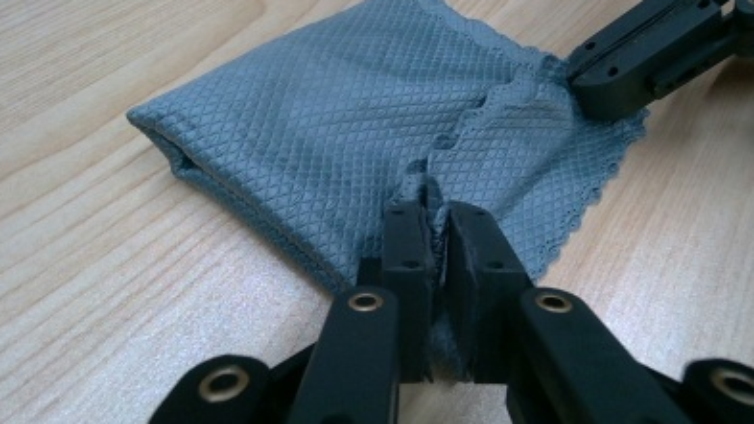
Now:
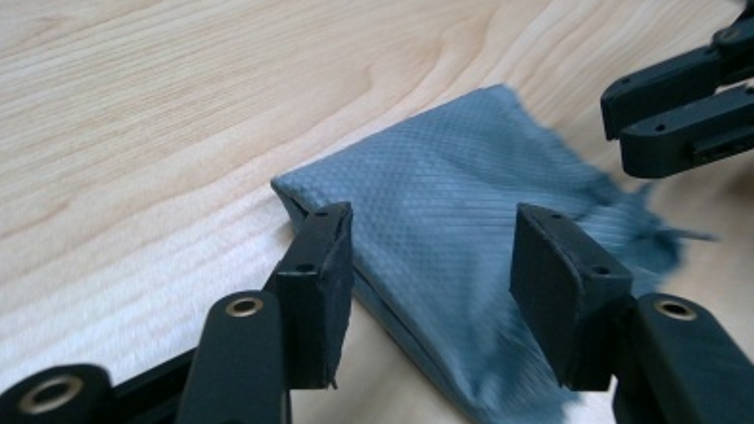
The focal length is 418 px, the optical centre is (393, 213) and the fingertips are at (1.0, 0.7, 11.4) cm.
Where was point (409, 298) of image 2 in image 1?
[301, 217]
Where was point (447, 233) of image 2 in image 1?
[352, 140]
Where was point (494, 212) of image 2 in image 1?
[409, 108]
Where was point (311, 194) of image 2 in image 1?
[170, 120]
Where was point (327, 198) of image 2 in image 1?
[188, 121]
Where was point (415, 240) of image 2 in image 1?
[309, 153]
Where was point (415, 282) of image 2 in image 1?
[308, 200]
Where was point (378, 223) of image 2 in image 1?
[258, 139]
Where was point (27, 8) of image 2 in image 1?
out of view
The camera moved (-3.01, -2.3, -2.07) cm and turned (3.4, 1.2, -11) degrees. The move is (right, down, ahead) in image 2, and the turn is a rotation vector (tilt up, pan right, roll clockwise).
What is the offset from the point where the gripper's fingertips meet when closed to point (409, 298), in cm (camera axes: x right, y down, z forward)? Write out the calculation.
In image 1: (301, 217)
Lens distortion: small
With the camera's turn undone = (301, 217) rotated by (-3.4, -1.2, 11) degrees = (290, 223)
Shift in x = 290 − 409 = -119 px
Pixels from centre = 290 − 393 = -103 px
Depth = (focal length × move right − pixels from centre × move ahead) ÷ shift = (418 × (-3.01) − (-103) × (-2.07)) ÷ (-119) = (-1258.18 − 213.21) ÷ (-119) = -1471.39 ÷ (-119) = 12.4 cm
Right of the camera = (x − centre x) × depth ÷ focal length = (409 − 393) × 12.4 ÷ 418 = 0.5 cm
Down from the camera = (y − centre y) × depth ÷ focal length = (298 − 213) × 12.4 ÷ 418 = 2.5 cm
From the fingertips = (right, down, depth) − fingertips = (0.5, 2.5, 12.4) − (1.0, 0.7, 11.4) = (-0.5, 1.8, 1.0) cm
Would the fingertips close on that exact spot? no
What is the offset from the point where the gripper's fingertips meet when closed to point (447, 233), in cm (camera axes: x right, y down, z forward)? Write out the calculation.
In image 1: (352, 140)
Lens distortion: small
With the camera's turn undone = (352, 140) rotated by (-3.4, -1.2, 11) degrees = (356, 158)
Shift in x = 356 − 447 = -91 px
Pixels from centre = 356 − 393 = -37 px
Depth = (focal length × move right − pixels from centre × move ahead) ÷ shift = (418 × (-3.01) − (-37) × (-2.07)) ÷ (-91) = (-1258.18 − 76.59) ÷ (-91) = -1334.77 ÷ (-91) = 14.7 cm
Right of the camera = (x − centre x) × depth ÷ focal length = (447 − 393) × 14.7 ÷ 418 = 1.9 cm
Down from the camera = (y − centre y) × depth ÷ focal length = (233 − 213) × 14.7 ÷ 418 = 0.7 cm
From the fingertips = (right, down, depth) − fingertips = (1.9, 0.7, 14.7) − (1.0, 0.7, 11.4) = (0.9, 0.0, 3.3) cm
Would the fingertips close on that exact spot? no
